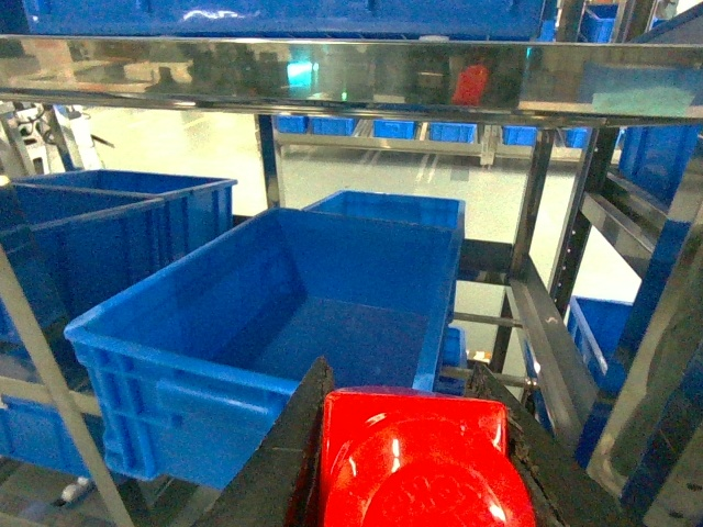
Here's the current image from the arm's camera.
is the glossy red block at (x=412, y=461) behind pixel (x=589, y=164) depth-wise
No.
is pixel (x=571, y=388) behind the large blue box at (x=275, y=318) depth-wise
No.
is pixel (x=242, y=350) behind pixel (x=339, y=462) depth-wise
Yes.
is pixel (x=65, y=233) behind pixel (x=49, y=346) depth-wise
Yes.
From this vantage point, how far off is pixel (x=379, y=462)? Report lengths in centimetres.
Somewhere near 6.5cm.
